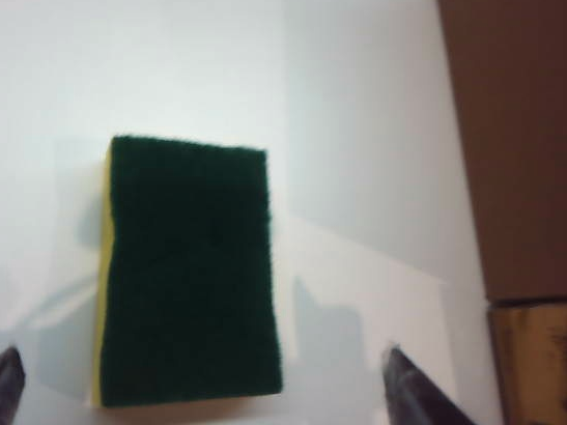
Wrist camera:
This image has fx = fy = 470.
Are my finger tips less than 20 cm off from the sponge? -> yes
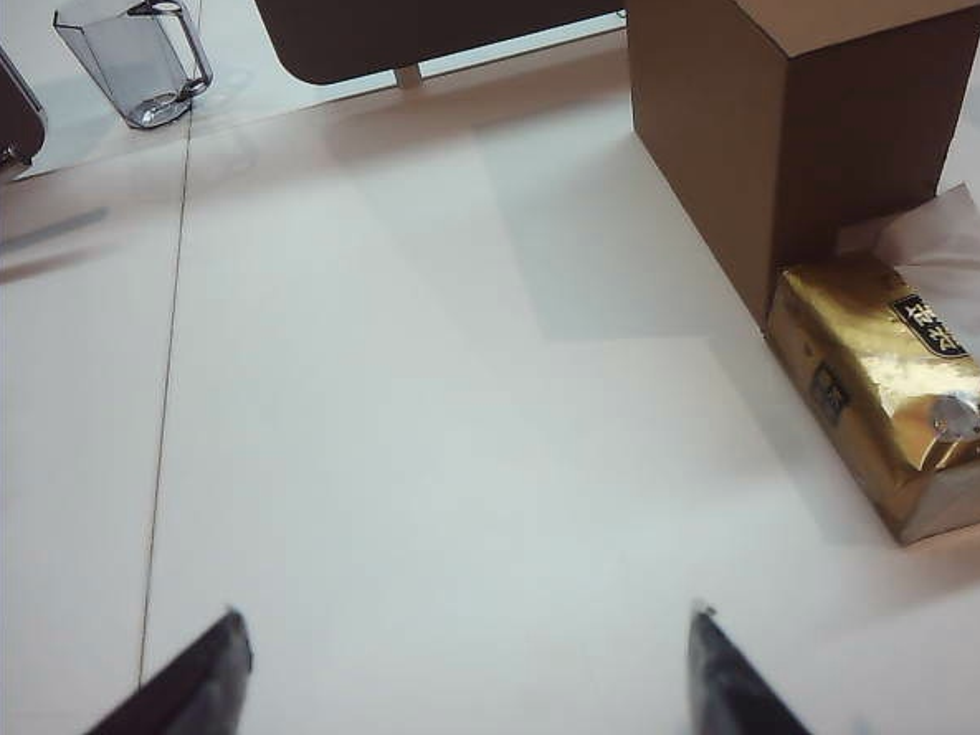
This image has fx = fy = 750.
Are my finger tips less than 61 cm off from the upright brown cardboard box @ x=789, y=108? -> yes
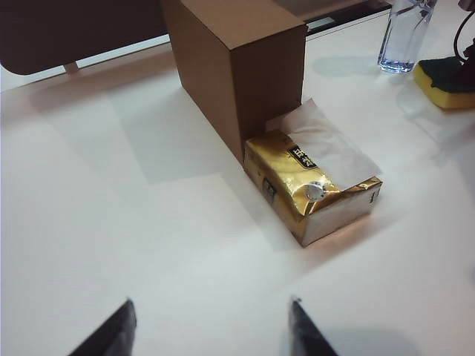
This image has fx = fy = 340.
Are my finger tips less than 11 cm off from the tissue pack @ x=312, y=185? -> no
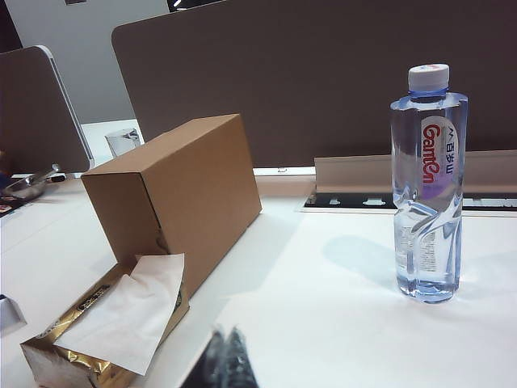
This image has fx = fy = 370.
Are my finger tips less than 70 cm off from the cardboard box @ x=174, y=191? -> yes
